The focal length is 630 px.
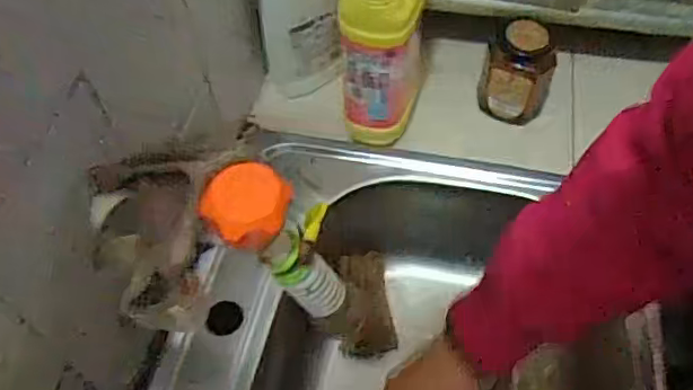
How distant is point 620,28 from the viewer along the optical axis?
652 mm

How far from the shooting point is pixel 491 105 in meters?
0.65

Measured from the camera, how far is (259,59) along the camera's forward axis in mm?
649

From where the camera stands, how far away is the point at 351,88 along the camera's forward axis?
58.2 cm

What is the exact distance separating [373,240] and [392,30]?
247 mm

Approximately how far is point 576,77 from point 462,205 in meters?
0.32

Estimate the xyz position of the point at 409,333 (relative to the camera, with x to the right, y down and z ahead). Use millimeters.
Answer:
(70, 153, 706)

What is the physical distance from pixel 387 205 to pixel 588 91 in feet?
1.31

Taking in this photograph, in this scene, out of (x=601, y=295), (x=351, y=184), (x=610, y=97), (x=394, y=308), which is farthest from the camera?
(x=610, y=97)

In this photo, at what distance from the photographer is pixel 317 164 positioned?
0.64m

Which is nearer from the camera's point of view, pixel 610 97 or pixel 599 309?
pixel 599 309

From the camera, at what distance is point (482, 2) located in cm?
64.6

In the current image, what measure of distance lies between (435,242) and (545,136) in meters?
0.33

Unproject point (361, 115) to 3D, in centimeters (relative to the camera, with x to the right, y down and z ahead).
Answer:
(1.5, -7.7, 61.3)

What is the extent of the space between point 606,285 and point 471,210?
0.24 metres

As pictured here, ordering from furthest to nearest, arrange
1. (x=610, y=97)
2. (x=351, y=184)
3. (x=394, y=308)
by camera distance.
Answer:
(x=610, y=97), (x=394, y=308), (x=351, y=184)

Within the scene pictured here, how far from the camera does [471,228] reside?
0.68 metres

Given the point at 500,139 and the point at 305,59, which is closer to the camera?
the point at 305,59

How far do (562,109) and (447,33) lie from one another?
10.32 inches

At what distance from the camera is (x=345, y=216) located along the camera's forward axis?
658mm

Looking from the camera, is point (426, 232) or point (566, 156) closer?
point (426, 232)

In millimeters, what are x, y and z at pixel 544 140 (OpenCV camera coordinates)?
(297, -82, 922)

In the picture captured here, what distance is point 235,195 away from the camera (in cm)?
32.6
